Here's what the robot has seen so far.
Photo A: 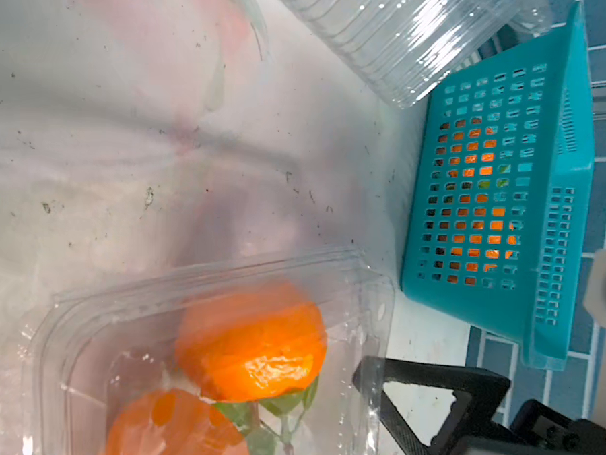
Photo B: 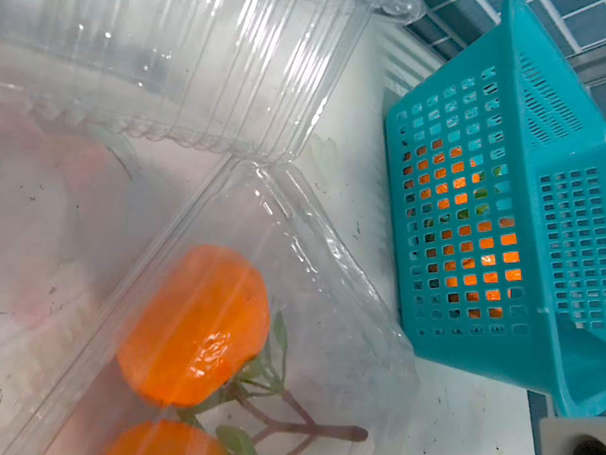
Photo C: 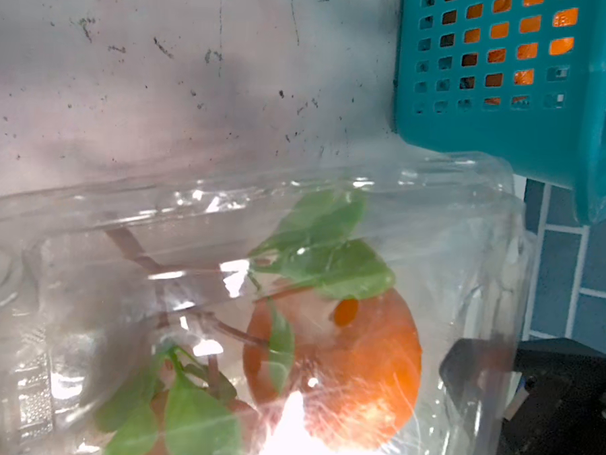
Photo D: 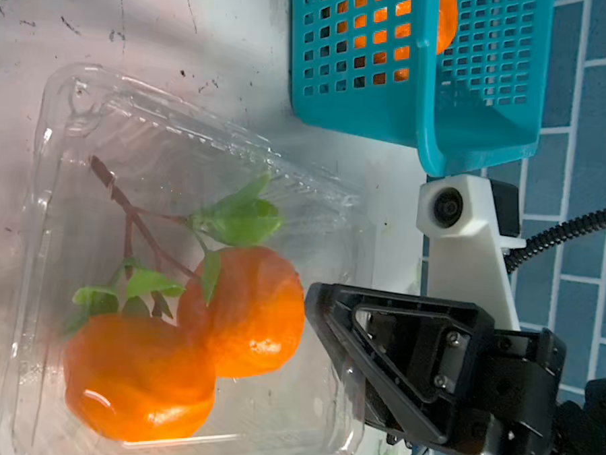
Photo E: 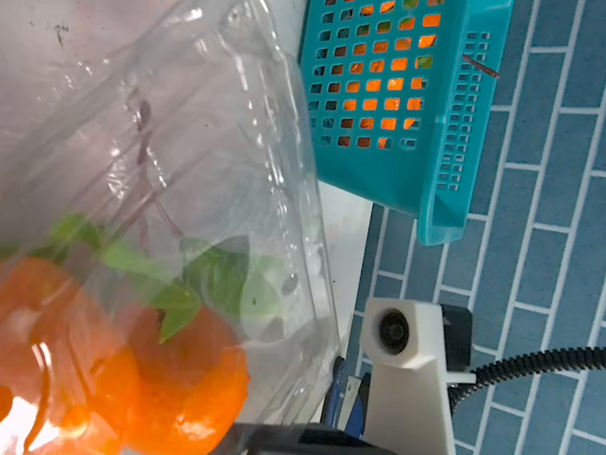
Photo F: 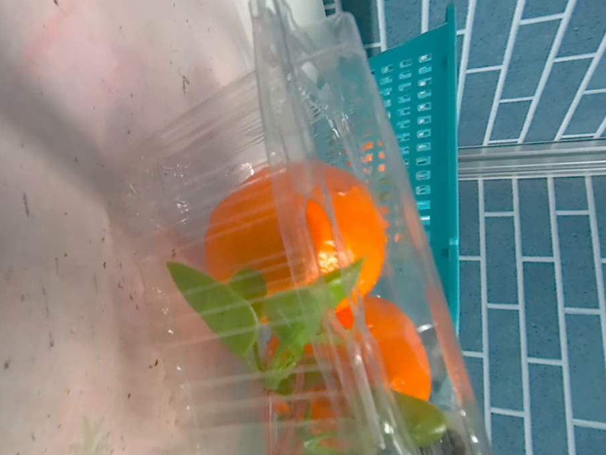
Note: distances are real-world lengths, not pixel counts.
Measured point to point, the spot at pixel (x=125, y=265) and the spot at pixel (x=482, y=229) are 66.8 centimeters apart.
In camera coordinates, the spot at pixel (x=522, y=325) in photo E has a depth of 64.8 centimeters.
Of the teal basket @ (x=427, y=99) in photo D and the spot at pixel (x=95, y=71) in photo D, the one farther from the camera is the teal basket @ (x=427, y=99) in photo D.
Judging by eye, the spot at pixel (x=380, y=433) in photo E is 21.9 centimeters from the camera.
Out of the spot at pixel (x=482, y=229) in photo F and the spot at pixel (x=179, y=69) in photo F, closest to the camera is the spot at pixel (x=179, y=69) in photo F.
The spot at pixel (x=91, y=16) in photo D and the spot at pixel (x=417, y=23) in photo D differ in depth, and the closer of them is the spot at pixel (x=91, y=16) in photo D.
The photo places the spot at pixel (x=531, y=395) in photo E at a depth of 64.8 centimeters.
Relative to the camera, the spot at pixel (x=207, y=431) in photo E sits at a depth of 15.0 centimeters.
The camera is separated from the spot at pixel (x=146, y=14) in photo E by 18.3 centimeters.
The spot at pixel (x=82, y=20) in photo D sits 18.7 centimeters from the camera.
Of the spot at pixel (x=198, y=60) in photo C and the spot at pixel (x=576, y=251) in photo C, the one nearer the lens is the spot at pixel (x=198, y=60) in photo C.
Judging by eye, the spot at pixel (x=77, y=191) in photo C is 14.1 centimeters from the camera.
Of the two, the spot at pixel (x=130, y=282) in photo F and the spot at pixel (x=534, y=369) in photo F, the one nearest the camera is the spot at pixel (x=130, y=282) in photo F.
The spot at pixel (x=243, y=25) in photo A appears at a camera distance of 23.2 centimeters.
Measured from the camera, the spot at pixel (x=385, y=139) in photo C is 30.1 centimeters away.
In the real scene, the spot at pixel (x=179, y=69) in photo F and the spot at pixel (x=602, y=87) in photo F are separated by 59.8 centimeters, point to point.
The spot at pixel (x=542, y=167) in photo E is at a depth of 63.5 centimeters.
